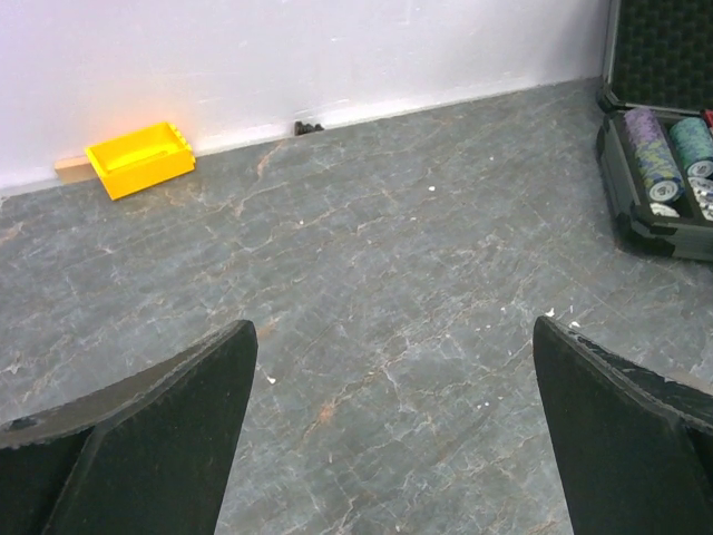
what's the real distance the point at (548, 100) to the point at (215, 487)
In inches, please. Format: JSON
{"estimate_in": 27.6}
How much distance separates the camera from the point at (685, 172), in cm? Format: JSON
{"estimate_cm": 49.8}
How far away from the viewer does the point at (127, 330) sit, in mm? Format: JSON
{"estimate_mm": 459}
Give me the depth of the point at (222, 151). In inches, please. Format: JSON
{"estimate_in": 24.3}
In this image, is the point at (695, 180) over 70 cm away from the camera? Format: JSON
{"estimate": false}
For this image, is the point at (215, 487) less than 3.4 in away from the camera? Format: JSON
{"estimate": false}
